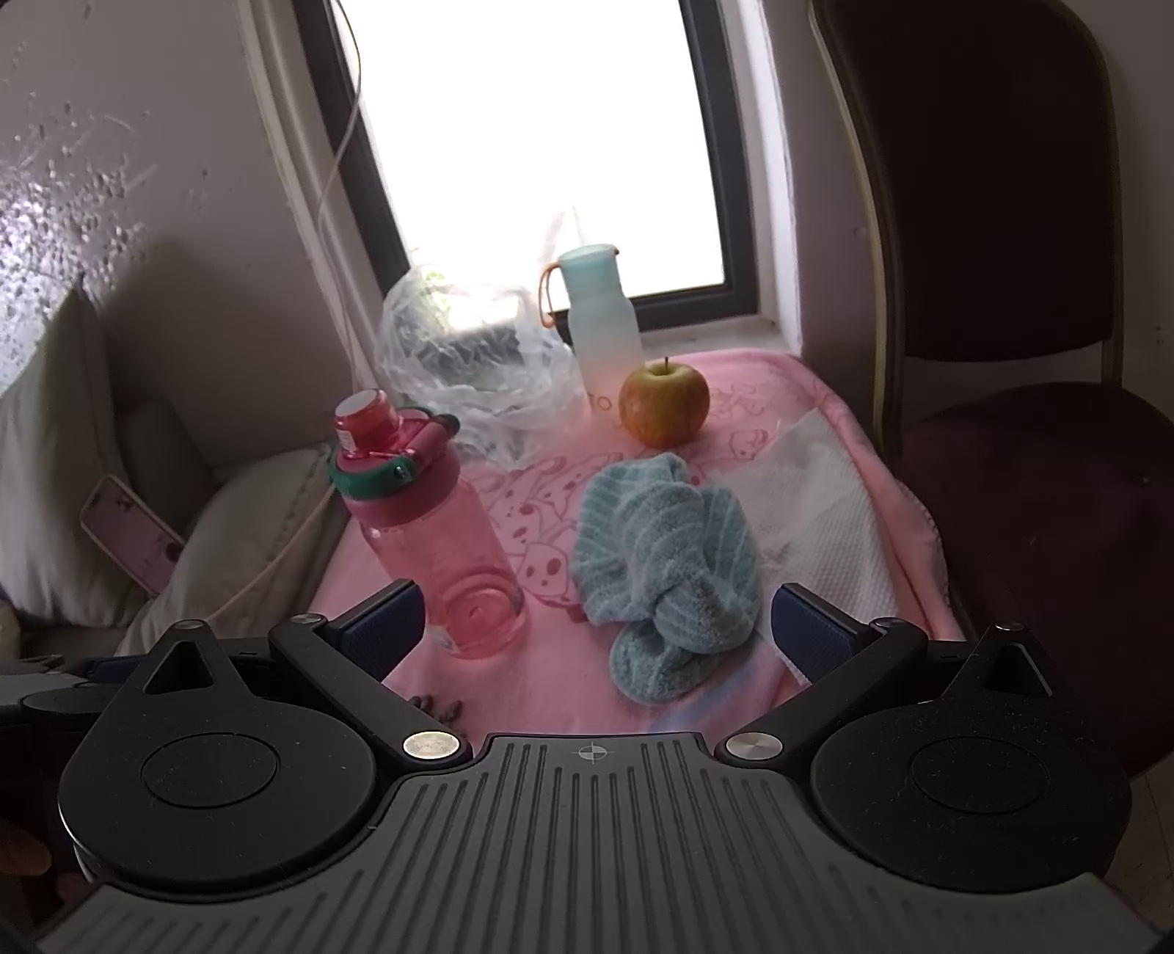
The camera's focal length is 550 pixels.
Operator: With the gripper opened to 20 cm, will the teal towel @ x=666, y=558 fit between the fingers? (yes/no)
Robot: Yes.
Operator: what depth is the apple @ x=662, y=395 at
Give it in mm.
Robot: Approximately 457 mm.
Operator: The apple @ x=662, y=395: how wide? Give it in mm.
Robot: Approximately 76 mm.
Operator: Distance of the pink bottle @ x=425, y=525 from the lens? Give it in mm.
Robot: Approximately 278 mm.
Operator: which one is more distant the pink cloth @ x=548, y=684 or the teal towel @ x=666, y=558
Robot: The pink cloth.
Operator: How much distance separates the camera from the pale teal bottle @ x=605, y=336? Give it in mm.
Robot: Approximately 500 mm.
